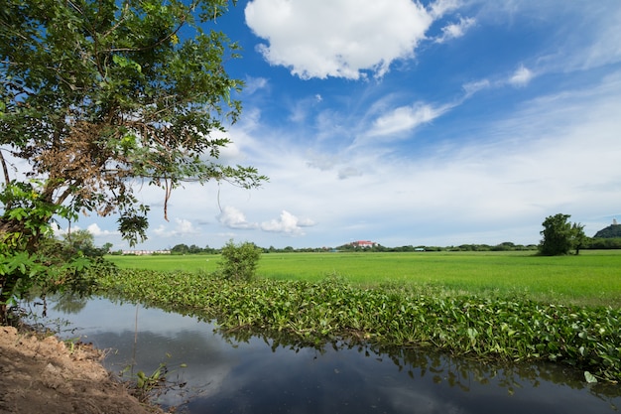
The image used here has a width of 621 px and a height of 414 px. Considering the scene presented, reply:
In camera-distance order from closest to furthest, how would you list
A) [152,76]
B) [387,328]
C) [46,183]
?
[46,183], [152,76], [387,328]

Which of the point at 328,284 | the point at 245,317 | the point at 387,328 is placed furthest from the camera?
the point at 328,284

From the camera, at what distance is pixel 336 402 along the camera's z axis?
18.3 ft

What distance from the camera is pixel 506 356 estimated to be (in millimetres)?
7293

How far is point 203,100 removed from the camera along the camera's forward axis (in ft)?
19.2

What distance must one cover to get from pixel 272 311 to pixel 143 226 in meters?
5.56

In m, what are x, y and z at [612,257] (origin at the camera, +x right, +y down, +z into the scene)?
(37.92, 6.35, 39.38)

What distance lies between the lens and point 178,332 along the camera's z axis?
10156 mm

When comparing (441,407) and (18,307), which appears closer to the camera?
(441,407)

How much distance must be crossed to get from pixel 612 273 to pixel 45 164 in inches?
1169

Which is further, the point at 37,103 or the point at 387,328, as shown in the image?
the point at 387,328

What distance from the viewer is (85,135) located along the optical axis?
16.8ft

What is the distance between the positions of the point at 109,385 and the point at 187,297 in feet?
32.2

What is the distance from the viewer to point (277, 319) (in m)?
10.1

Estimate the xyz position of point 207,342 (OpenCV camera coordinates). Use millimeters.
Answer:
(-2979, 3915, 9102)

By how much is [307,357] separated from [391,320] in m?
2.65

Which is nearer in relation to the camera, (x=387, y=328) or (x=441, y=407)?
(x=441, y=407)

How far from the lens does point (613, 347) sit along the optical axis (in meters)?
6.16

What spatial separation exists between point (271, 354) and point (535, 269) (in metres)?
26.9

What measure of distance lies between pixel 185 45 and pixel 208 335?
813 cm

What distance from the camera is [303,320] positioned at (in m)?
9.91

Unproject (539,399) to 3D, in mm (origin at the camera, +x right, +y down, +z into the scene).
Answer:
(4063, 3420, 5574)

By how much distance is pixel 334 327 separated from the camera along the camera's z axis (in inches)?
371
